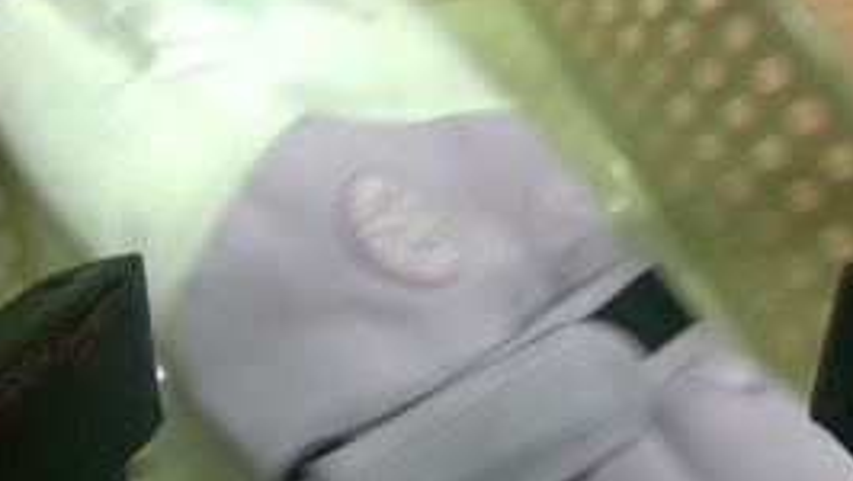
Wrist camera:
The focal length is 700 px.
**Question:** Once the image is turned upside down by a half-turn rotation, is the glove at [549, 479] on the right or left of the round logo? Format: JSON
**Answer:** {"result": "left"}

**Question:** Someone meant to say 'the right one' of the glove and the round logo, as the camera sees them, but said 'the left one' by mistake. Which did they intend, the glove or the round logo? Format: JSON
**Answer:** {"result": "the glove"}

